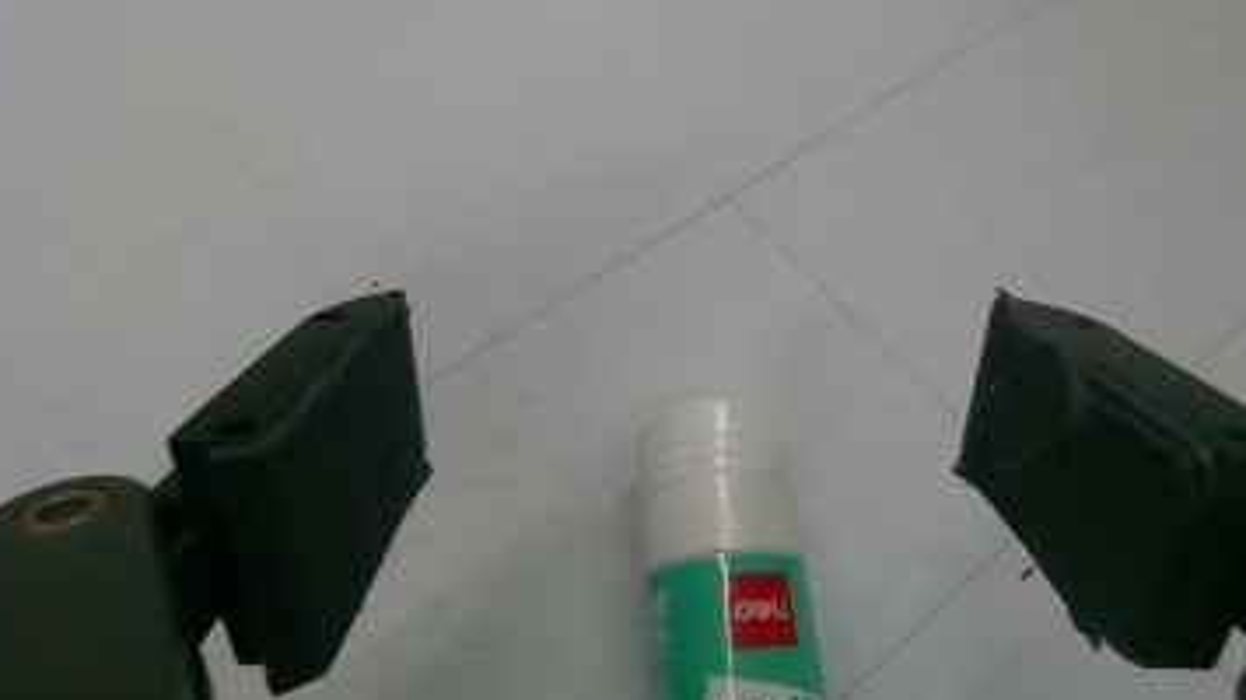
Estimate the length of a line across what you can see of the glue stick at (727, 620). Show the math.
Real size ≈ 2.2 cm
Endpoints: (654, 629), (810, 611)
Apparent size = √((810 - 654)² + (629 - 611)²) = 157 px
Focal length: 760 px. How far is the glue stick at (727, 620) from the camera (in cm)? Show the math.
Distance = focal length · real size / apparent size = 760 · 2.2 / 157 = 10.6 cm
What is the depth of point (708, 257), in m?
0.162
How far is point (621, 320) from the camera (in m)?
0.155
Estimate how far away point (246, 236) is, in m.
0.162
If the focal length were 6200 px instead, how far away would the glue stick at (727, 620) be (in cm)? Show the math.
Distance = focal length · real size / apparent size = 6200 · 2.2 / 157 = 86.9 cm
